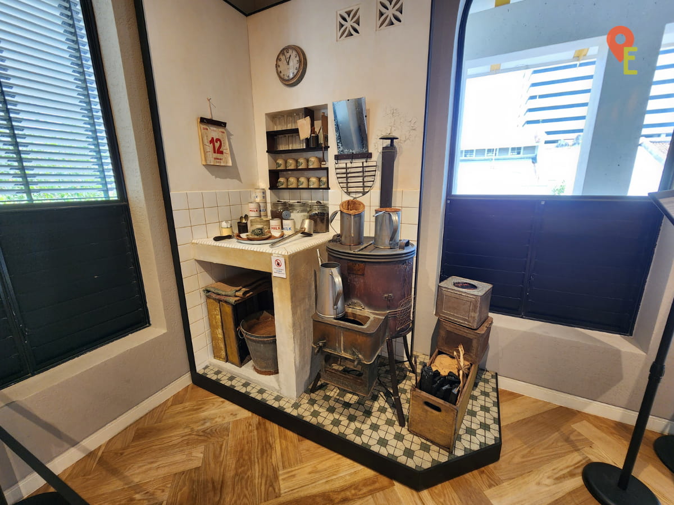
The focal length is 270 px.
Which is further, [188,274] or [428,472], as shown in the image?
[188,274]

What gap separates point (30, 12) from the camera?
1310 millimetres

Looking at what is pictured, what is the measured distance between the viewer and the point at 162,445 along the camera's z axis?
5.23ft

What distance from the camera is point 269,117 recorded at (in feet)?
7.55

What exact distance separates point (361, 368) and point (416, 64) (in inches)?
73.6

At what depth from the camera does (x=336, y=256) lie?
1591mm

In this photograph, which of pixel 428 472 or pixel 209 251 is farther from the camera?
pixel 209 251

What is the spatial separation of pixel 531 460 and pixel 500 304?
3.08 ft

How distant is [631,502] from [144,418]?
2.67 metres

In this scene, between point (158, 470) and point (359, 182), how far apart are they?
6.95 feet

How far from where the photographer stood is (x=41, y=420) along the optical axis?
134cm

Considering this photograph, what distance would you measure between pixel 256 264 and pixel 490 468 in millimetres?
1731

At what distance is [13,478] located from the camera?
1276 mm

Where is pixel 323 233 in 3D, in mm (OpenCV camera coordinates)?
(-105, -154, 2146)

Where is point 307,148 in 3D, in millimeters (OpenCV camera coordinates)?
(-232, -817, 2135)

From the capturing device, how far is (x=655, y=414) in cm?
161

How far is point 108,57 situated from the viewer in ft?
5.06

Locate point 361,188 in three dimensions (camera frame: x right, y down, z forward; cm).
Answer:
(19, -48, 203)

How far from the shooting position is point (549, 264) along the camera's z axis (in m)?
1.83

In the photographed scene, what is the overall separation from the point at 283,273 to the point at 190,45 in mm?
1628
